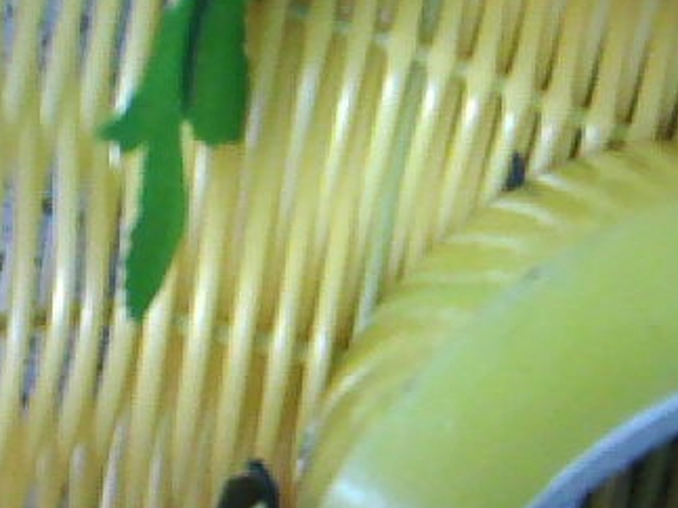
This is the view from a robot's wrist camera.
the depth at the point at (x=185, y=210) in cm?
13.6 centimetres
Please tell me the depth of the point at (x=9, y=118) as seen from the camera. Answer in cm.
13.2 centimetres
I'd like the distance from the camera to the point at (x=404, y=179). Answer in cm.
13.6 centimetres
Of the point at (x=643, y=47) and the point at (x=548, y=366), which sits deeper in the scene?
The point at (x=643, y=47)
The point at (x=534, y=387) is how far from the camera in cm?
8.2 centimetres
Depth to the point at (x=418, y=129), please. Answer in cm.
13.6 centimetres
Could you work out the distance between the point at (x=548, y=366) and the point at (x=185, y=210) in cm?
6.8 centimetres
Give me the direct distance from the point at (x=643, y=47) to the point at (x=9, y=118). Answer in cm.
8.2 centimetres
